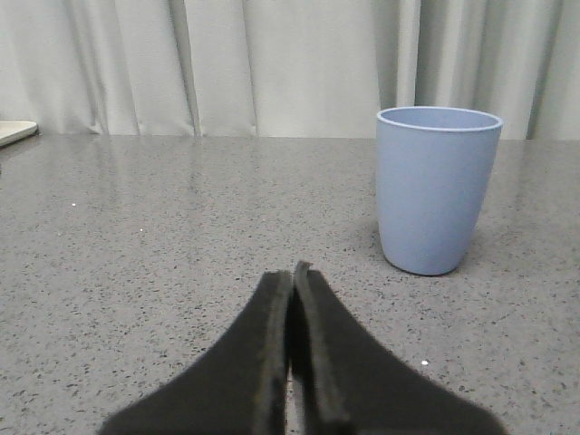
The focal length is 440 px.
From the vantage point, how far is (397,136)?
272mm

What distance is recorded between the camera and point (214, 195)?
453 millimetres

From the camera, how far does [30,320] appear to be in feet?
0.853

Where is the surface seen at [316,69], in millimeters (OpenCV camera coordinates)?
(38, -186, 648)

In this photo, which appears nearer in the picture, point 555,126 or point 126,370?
point 126,370

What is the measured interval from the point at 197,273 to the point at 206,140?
1.263 ft

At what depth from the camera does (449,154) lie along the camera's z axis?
26.0 centimetres

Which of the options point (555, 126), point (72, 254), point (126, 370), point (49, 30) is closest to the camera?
point (126, 370)

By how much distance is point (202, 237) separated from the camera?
361 millimetres

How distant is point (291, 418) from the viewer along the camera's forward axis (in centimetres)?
20.2

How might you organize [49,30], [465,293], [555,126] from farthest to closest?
[555,126] > [49,30] > [465,293]

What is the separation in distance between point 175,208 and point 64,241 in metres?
0.097

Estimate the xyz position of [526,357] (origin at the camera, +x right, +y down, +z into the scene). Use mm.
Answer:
(123, 83, 233)

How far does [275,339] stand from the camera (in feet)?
0.271

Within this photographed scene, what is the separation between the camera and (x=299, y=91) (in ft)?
2.184

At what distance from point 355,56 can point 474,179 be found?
41.0 cm

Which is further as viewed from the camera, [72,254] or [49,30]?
[49,30]

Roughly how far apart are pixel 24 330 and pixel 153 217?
161mm

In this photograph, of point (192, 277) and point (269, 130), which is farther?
point (269, 130)

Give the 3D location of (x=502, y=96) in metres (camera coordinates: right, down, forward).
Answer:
(0.317, -0.151, 0.670)

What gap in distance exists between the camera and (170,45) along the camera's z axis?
634 mm

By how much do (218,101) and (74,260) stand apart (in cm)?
38.8

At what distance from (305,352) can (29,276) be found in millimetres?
285
